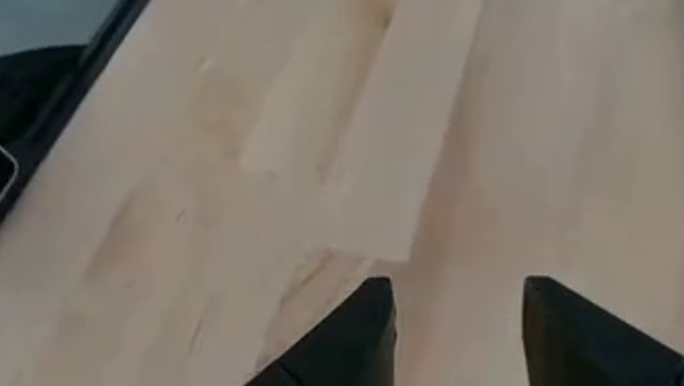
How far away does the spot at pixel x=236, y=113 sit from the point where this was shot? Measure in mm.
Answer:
~341 millimeters
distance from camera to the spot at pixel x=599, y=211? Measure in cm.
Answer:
~26.6 centimeters
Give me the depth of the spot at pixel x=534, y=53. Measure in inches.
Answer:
~12.7 inches
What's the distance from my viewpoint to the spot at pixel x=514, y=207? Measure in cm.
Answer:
~27.6 centimeters
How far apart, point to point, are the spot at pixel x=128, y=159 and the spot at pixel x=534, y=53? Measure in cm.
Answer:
~20.5 centimeters
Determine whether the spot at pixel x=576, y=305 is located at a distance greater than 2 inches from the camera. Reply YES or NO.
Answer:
YES
